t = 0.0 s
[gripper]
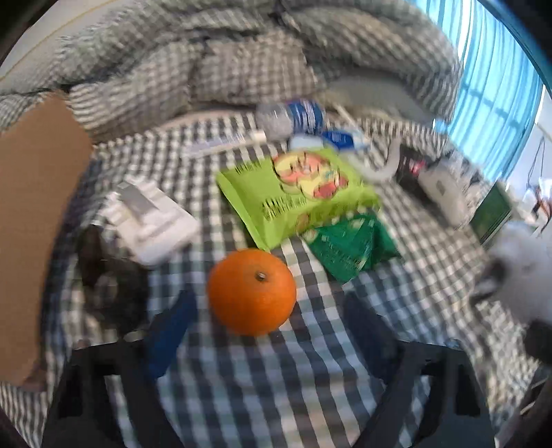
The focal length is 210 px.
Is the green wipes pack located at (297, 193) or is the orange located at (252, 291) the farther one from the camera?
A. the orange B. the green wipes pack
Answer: B
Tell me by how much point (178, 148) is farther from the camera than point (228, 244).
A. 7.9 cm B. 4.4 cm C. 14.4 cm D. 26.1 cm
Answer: A
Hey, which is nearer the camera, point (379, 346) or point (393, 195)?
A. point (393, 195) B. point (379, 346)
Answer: B
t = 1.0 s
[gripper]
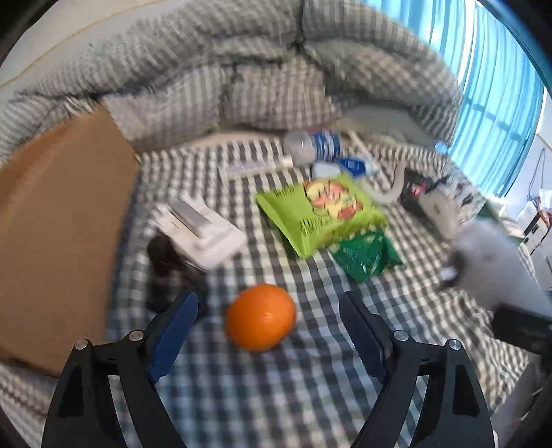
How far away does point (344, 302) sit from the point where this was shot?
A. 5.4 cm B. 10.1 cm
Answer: B
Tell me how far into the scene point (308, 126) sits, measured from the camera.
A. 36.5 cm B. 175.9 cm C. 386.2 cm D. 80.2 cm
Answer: A
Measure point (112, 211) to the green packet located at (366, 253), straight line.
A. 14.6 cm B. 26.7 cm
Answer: B
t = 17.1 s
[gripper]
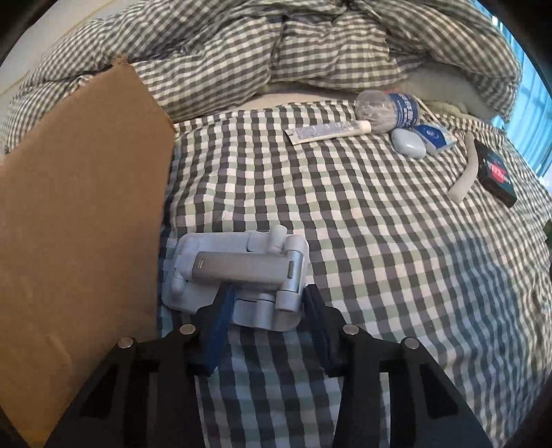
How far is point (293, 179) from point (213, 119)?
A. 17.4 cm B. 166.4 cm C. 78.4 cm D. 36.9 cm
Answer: A
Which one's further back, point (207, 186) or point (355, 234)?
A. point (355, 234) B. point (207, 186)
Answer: B
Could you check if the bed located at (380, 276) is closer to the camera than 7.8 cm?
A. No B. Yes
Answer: A
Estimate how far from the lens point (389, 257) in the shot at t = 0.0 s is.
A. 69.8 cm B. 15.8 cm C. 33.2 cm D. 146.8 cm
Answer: B
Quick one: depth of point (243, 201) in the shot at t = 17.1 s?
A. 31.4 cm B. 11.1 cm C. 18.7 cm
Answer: C
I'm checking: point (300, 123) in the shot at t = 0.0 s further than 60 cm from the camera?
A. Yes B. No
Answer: B
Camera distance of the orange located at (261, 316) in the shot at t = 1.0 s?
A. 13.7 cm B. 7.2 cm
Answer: A
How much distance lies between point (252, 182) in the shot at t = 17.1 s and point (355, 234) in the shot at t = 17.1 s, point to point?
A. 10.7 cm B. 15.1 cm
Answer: A
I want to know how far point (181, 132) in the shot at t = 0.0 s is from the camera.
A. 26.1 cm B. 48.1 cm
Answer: A
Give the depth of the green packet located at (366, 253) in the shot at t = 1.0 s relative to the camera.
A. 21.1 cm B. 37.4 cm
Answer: A
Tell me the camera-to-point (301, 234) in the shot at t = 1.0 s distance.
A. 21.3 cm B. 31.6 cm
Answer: A
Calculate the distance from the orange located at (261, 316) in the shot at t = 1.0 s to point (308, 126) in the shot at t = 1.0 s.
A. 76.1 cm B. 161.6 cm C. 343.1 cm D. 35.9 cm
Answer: D
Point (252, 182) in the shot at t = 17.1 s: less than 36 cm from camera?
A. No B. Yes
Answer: B
